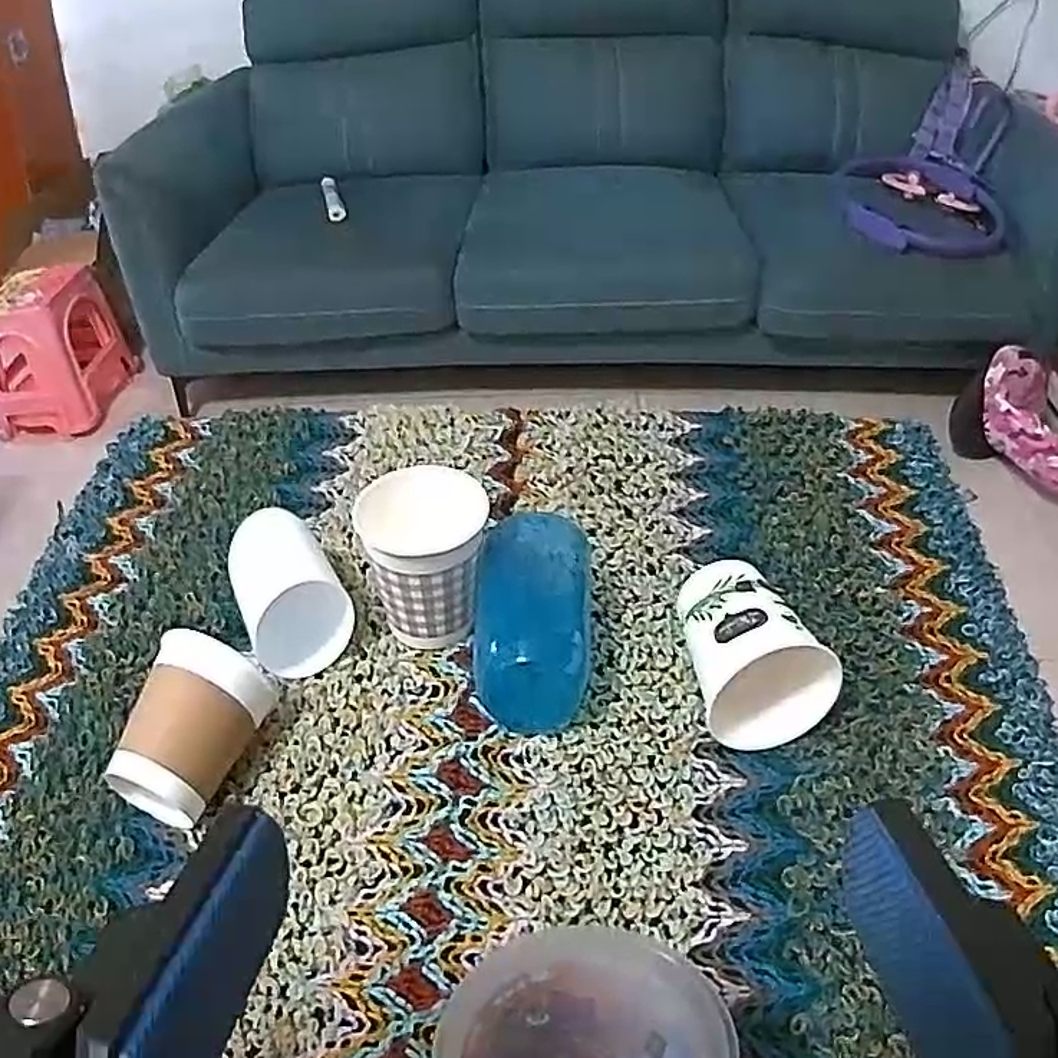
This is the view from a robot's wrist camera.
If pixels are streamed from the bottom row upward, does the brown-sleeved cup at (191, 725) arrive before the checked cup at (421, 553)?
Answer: yes
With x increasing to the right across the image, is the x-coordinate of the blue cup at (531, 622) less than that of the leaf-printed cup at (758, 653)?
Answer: yes
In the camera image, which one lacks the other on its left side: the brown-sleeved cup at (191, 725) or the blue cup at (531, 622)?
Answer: the brown-sleeved cup
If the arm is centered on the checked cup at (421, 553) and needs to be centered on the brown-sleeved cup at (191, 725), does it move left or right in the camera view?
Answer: left
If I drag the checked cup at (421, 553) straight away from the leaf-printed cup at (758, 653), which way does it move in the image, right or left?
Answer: left
